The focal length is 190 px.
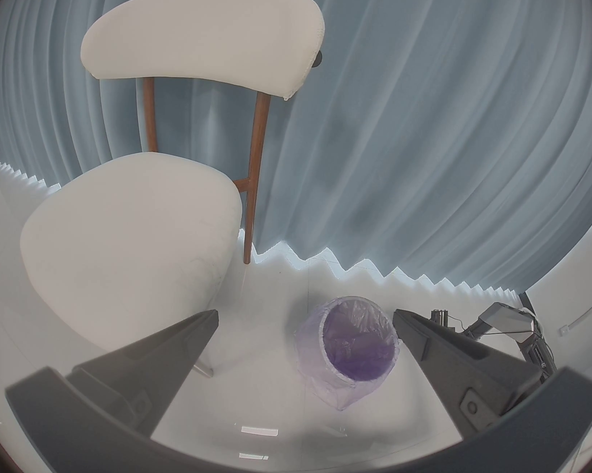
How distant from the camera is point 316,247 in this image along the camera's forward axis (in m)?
0.794

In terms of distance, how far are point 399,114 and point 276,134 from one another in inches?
13.60

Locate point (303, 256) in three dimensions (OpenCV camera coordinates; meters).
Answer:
(0.031, 0.089, 0.827)

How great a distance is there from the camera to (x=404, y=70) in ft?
0.920

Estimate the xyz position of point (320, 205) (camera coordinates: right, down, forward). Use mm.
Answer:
(85, -105, 635)

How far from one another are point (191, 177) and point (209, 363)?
1.830 feet

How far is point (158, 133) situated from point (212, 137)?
0.596ft

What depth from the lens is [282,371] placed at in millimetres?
554

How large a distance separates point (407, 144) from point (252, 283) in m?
0.752

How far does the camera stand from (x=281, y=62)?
0.203 meters

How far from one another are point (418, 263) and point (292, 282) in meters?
0.650

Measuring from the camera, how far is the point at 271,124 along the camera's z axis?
42.1 centimetres

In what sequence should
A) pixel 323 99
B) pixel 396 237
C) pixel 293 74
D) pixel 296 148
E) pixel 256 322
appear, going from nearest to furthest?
1. pixel 293 74
2. pixel 323 99
3. pixel 296 148
4. pixel 256 322
5. pixel 396 237

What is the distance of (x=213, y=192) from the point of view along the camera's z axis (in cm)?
35.3

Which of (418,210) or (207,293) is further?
(418,210)

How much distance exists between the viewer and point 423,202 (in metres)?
0.628

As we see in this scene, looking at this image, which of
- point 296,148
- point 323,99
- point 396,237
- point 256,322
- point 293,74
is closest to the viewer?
point 293,74

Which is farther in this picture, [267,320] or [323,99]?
[267,320]

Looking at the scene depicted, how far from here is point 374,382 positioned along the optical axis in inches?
14.52

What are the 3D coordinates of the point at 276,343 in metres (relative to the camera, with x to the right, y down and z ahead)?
(-0.069, 0.379, 0.617)

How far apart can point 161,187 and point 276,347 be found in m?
0.596

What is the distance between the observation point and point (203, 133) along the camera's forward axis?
47.4 centimetres

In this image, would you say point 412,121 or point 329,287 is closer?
point 412,121
